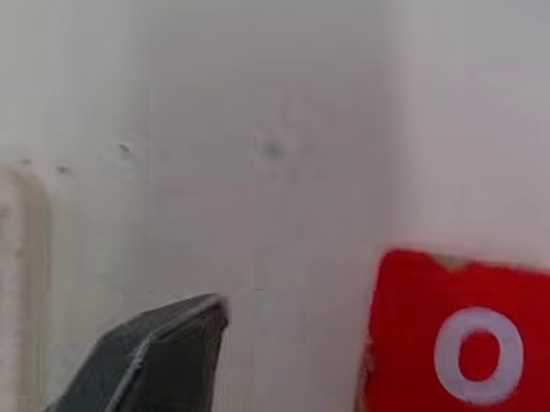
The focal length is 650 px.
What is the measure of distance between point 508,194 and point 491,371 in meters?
0.032

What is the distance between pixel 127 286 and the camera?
118 mm

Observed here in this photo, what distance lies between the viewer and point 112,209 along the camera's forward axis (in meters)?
0.122

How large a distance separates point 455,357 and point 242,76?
0.064 m

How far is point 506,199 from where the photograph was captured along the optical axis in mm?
108

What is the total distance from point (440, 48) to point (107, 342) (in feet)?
0.255

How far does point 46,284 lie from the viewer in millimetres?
120

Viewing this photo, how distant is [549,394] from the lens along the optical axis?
0.296ft

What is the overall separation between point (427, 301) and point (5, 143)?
8.3 cm

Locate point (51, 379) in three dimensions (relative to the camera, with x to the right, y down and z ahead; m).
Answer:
(-0.038, 0.030, 0.115)

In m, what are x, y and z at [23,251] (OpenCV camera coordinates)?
(-0.045, 0.009, 0.122)

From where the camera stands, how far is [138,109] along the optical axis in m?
0.126

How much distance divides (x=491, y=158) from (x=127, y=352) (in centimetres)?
7.0

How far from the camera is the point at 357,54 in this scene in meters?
0.121

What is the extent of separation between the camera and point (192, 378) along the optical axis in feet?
0.281

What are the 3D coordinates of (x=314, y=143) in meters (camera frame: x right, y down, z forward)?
(0.007, -0.011, 0.119)

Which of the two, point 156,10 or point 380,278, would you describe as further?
point 156,10

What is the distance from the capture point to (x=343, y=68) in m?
0.121

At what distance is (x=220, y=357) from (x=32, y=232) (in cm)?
4.2
